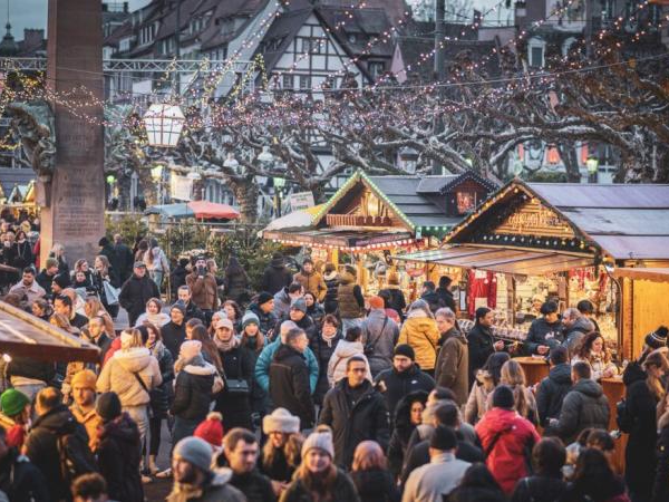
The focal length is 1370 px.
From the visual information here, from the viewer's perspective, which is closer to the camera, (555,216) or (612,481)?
(612,481)

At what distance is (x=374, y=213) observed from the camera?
2698 cm

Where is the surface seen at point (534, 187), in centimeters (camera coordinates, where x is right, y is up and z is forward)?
(295, 93, 2011)

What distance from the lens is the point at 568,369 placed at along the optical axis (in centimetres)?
1179

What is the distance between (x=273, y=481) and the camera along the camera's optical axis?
9.02 metres

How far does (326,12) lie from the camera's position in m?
75.3

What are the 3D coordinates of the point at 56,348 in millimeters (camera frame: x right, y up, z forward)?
(-1712, -600, 8428)

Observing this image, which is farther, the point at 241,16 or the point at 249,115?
the point at 241,16

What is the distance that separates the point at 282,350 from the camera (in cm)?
1240

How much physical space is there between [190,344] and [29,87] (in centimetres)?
2268

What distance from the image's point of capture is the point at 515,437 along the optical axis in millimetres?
9493

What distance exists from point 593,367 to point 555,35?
5259cm

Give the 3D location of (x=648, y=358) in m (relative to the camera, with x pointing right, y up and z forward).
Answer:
(2.67, -0.92, 11.59)

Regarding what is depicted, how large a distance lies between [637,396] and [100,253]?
17651 mm

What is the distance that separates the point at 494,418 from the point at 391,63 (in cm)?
6677

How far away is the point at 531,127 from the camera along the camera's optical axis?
32.2 m

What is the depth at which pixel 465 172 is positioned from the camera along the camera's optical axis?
87.1ft

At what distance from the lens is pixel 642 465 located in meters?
11.2

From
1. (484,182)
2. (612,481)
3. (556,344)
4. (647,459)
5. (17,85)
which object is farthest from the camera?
(17,85)

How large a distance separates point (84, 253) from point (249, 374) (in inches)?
638

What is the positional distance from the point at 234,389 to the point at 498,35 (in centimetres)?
6243

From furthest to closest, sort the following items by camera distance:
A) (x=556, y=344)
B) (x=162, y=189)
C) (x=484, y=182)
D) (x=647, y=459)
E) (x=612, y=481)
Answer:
(x=162, y=189) > (x=484, y=182) > (x=556, y=344) > (x=647, y=459) > (x=612, y=481)

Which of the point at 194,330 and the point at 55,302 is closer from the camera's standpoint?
the point at 194,330
